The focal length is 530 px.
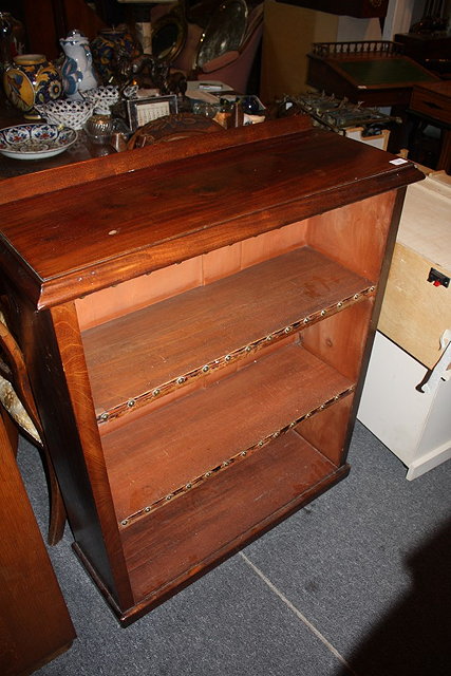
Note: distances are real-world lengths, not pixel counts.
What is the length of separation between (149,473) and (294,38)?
4262 mm

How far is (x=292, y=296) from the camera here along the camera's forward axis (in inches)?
52.6

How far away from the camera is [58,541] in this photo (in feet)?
5.46

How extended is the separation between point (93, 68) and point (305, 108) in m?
0.86

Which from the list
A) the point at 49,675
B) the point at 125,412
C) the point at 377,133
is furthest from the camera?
the point at 377,133

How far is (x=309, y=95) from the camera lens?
94.4 inches

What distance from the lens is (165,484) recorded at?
127cm

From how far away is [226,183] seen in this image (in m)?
1.09

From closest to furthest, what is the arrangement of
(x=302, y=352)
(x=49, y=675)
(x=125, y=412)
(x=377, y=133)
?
(x=125, y=412)
(x=49, y=675)
(x=302, y=352)
(x=377, y=133)

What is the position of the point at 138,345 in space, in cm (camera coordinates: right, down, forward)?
(-19, 2, 117)

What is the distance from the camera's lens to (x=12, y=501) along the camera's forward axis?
3.48 feet

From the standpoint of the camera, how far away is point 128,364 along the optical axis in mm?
1113

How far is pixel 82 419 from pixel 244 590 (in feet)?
2.86

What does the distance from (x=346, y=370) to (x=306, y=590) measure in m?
0.65

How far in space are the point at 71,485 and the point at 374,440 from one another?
1190 millimetres

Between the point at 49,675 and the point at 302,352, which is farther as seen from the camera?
the point at 302,352

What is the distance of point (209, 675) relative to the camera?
1372mm

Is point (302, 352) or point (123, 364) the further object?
point (302, 352)

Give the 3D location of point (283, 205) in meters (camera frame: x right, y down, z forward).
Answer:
(0.11, -0.25, 1.02)

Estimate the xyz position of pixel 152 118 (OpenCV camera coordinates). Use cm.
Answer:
(-21, -64, 157)

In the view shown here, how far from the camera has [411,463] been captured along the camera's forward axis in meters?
1.81

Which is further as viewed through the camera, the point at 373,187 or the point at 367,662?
the point at 367,662

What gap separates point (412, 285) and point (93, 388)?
96 centimetres
